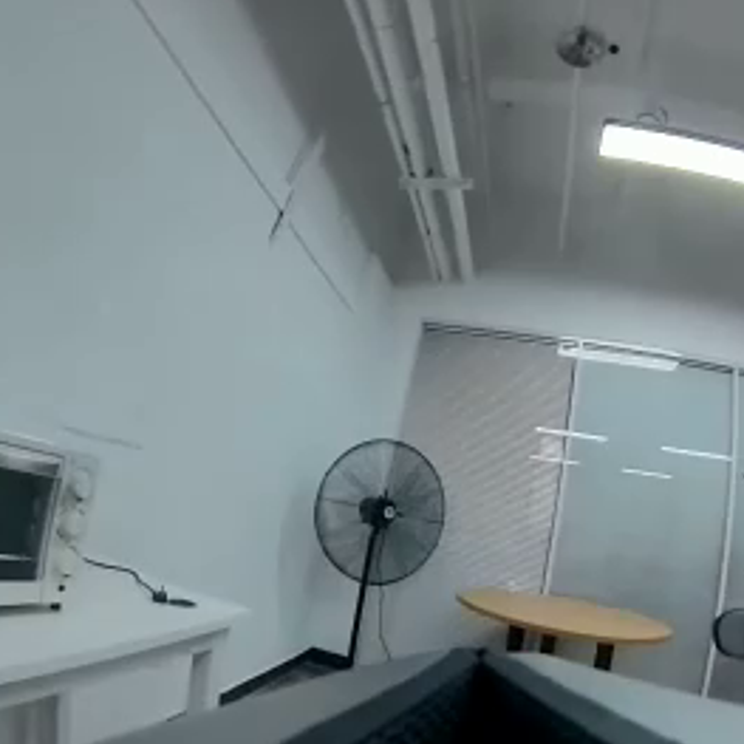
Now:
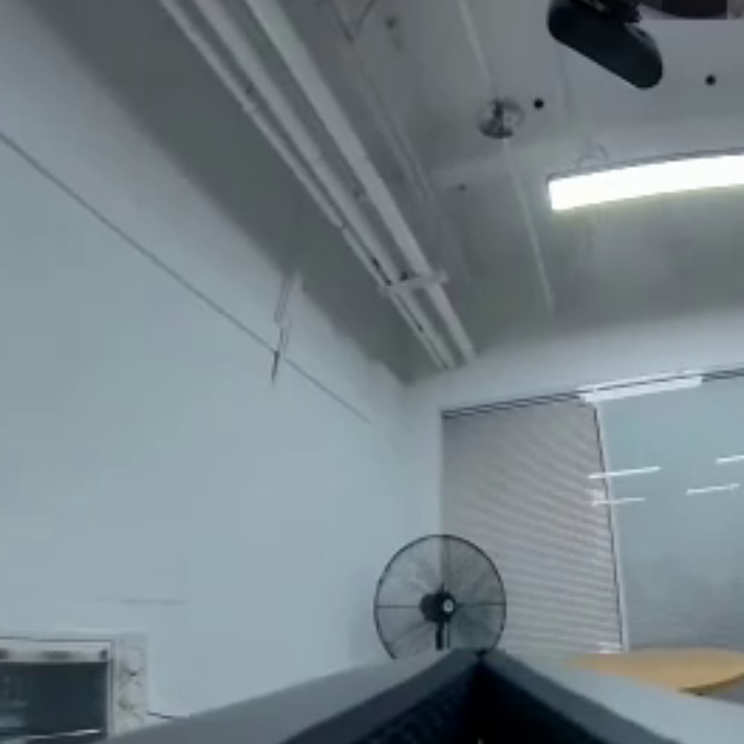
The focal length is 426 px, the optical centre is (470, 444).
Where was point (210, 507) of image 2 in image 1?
[179, 353]
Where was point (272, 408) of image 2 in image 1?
[264, 268]
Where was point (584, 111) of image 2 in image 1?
[656, 70]
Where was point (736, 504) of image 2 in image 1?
[682, 488]
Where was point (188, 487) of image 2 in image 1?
[161, 326]
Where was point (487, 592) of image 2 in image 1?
[429, 509]
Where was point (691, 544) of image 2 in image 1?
[631, 513]
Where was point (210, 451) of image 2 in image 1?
[193, 293]
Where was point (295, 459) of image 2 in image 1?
[273, 328]
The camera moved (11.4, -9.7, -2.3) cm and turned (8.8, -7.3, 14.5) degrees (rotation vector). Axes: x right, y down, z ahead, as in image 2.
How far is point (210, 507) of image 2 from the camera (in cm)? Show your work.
In image 1: (179, 353)
Lens distortion: too large to triangulate
Depth ≈ 136.6 cm
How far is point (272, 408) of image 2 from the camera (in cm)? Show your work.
In image 1: (264, 268)
Lens distortion: too large to triangulate
Depth ≈ 175.2 cm
